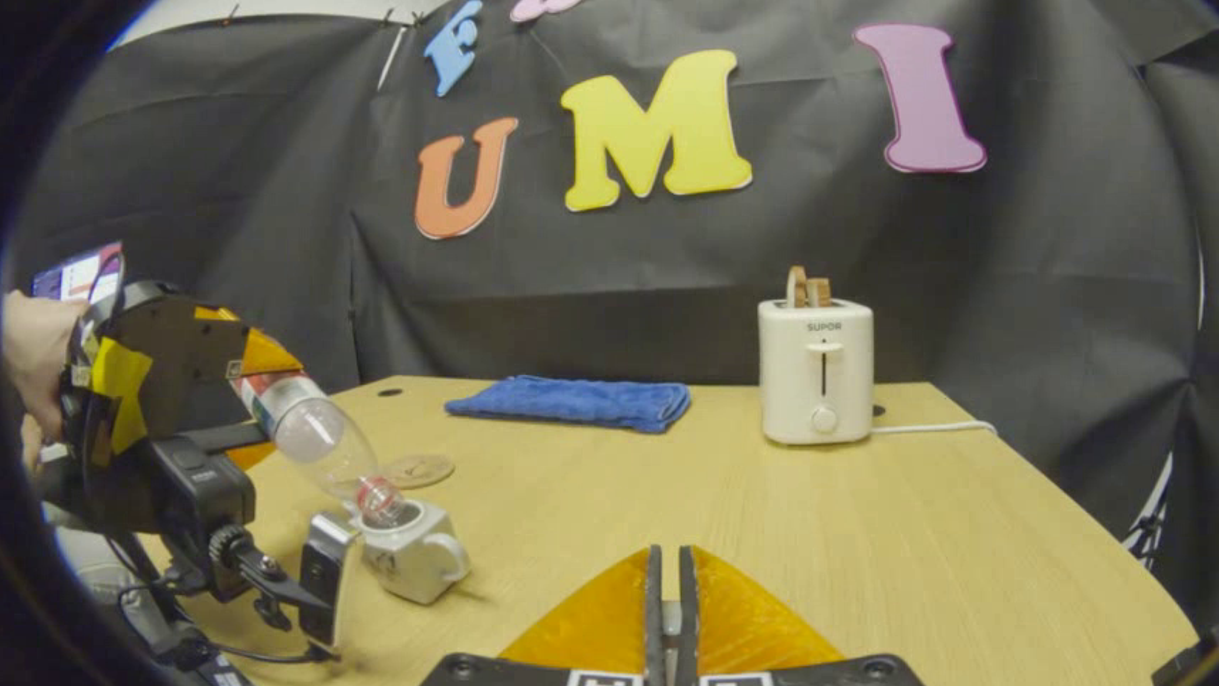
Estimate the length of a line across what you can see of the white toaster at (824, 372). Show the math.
Physical span ≈ 11.7 cm
Endpoints: (760, 372), (871, 372)
Span in pixels = 871 - 760 = 111 px
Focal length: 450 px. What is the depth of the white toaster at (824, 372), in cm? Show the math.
Distance from the camera = focal length * physical span / span in pixels = 450 * 11.7 / 111 = 47.4 cm
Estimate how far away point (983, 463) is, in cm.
36.2
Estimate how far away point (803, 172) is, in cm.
58.9
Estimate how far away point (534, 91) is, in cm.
77.4
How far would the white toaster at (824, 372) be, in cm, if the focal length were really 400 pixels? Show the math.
Distance from the camera = focal length * physical span / span in pixels = 400 * 11.7 / 111 = 42.2 cm
